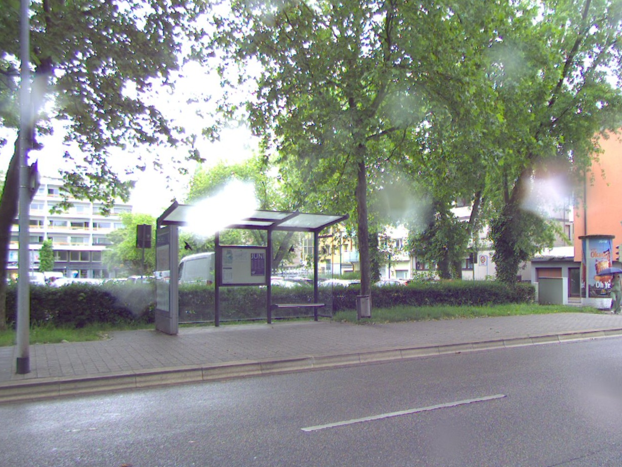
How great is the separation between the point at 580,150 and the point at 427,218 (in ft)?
28.2

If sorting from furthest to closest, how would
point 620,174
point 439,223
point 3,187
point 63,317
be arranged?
point 620,174 → point 439,223 → point 63,317 → point 3,187

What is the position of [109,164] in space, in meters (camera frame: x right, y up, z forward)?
(-6.48, 2.11, 16.09)

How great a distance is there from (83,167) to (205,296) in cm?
541

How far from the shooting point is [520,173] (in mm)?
20696

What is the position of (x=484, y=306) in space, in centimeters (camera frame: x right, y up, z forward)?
(577, -236, 1639)

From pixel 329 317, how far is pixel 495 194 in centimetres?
1048

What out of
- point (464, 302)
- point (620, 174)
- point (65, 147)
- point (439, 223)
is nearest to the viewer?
point (65, 147)

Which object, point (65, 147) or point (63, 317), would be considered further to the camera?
point (65, 147)

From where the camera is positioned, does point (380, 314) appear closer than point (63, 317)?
No

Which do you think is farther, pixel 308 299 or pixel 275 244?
pixel 275 244

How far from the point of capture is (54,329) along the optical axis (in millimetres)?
10328

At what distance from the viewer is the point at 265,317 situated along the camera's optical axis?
44.2ft

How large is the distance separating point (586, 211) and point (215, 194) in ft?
93.7

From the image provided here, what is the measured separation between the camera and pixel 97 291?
12886 millimetres

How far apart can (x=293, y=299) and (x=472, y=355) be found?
7.83m

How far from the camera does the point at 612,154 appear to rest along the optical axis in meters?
34.0

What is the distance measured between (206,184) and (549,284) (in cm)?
2879

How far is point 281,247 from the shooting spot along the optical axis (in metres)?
47.4

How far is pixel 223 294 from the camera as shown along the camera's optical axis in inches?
613

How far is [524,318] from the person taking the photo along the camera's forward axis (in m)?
14.2

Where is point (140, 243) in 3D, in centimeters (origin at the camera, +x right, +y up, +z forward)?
(-492, -30, 1434)

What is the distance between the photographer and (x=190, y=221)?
41.3 ft
